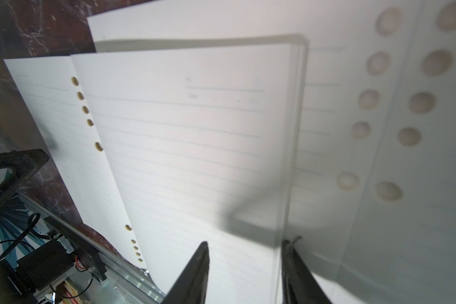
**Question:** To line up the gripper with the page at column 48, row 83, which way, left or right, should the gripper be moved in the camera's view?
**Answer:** left

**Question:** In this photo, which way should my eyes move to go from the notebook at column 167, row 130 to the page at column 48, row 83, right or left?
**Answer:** left

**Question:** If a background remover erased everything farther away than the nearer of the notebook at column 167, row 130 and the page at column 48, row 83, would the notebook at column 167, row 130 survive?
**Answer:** yes

